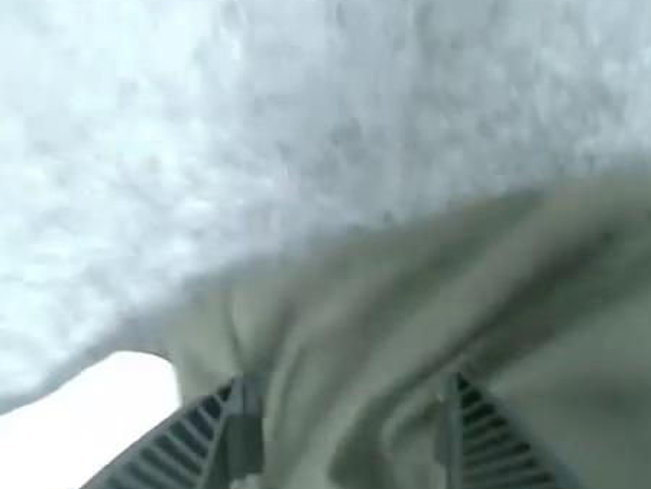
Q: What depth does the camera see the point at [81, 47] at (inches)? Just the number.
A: 7.8
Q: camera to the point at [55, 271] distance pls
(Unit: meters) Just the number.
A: 0.200
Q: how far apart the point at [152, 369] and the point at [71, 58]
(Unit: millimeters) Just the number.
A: 97
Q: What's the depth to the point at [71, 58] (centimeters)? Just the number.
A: 19.9
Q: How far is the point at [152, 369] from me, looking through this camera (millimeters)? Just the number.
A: 178
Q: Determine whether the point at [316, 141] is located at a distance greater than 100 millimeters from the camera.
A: Yes.
